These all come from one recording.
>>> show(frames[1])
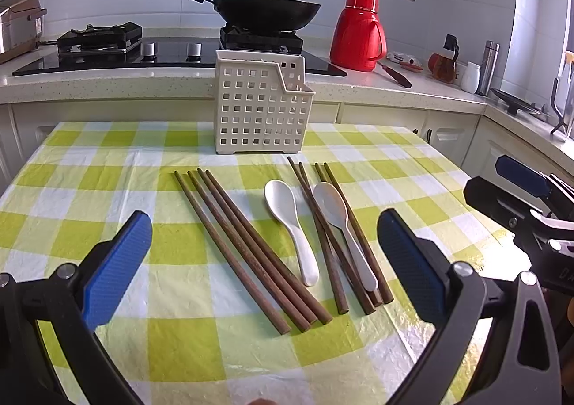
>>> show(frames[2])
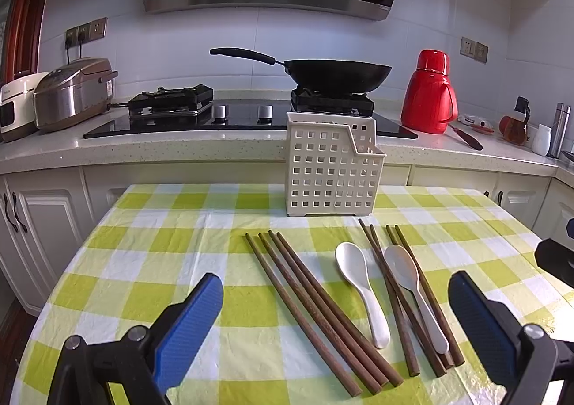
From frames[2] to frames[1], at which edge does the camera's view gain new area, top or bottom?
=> bottom
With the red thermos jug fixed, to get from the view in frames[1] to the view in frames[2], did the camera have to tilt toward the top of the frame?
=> yes
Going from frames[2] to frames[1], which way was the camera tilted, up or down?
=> down
